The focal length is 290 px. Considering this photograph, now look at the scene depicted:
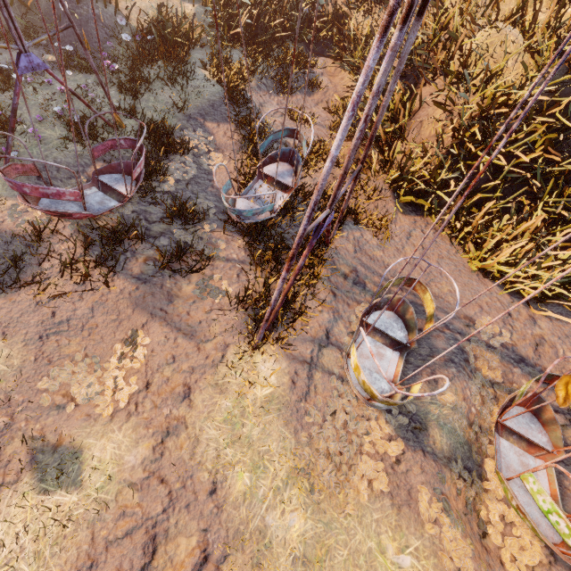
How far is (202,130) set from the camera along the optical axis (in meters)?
8.05

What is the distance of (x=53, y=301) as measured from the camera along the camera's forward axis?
458 centimetres

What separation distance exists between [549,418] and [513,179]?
5.49m

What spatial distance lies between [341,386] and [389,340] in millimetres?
1327

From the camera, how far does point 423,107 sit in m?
7.95

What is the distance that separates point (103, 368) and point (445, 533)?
5.27m

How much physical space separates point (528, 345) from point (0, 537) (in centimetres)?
851

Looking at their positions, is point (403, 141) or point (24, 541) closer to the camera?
point (24, 541)

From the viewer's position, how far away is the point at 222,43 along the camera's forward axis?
1076 centimetres

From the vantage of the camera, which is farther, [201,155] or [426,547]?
[201,155]

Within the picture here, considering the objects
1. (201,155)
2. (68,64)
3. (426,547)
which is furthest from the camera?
(68,64)

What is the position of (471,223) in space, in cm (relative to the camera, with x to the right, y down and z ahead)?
(475, -158, 729)

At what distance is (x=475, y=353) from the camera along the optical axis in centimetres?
561

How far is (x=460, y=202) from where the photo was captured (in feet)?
8.52

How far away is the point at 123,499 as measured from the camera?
325 centimetres

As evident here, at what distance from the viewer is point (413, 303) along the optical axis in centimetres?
598

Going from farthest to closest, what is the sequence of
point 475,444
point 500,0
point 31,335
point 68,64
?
point 500,0 → point 68,64 → point 475,444 → point 31,335

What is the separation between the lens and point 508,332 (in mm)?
5863

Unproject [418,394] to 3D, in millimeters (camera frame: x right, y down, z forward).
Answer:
(1436, 1177, 3074)

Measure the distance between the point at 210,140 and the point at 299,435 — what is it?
757 centimetres

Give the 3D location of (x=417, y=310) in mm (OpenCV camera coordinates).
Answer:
(2713, 524, 5887)

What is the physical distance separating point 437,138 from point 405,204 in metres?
1.79

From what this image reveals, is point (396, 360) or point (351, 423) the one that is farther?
point (396, 360)
